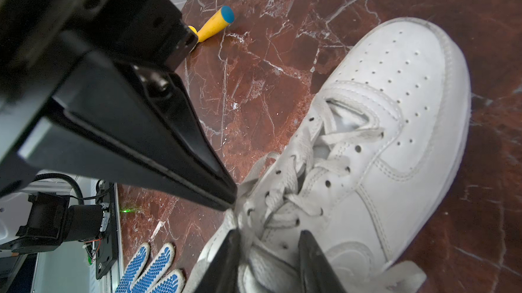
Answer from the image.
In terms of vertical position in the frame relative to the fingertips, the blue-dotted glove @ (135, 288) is further down.
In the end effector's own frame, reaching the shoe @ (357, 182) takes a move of 0.050 m to the right, 0.014 m up and 0.021 m forward.
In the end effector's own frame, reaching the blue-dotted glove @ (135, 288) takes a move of 0.202 m to the left, 0.264 m down and 0.110 m forward.
